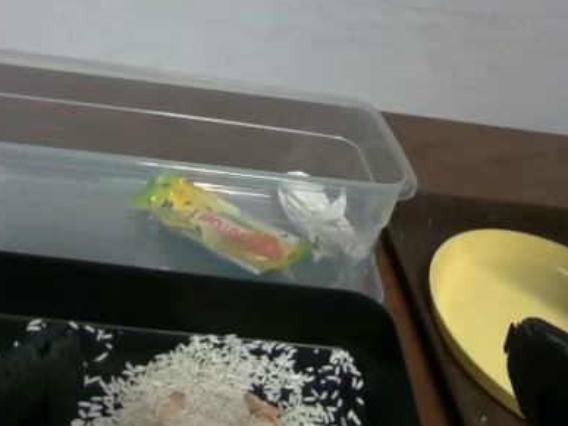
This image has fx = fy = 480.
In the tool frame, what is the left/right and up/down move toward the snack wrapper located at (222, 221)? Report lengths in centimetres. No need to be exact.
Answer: left by 4 centimetres / down by 7 centimetres
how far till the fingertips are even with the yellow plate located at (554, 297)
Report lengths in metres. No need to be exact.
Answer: approximately 0.22 metres
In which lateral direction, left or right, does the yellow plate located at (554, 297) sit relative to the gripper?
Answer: right
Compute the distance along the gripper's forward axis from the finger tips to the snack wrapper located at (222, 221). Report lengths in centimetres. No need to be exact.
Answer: approximately 16 centimetres
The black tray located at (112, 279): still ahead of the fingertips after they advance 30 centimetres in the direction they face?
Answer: no
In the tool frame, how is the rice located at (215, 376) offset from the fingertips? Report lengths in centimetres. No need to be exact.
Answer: left by 4 centimetres / down by 14 centimetres / forward by 12 centimetres
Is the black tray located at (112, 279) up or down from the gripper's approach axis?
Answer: down
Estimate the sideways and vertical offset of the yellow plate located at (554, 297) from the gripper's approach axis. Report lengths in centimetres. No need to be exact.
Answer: right by 21 centimetres / down by 17 centimetres
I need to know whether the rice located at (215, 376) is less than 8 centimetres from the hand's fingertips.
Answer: no
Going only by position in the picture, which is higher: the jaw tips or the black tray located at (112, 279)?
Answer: the black tray located at (112, 279)
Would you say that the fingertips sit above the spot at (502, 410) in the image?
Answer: yes
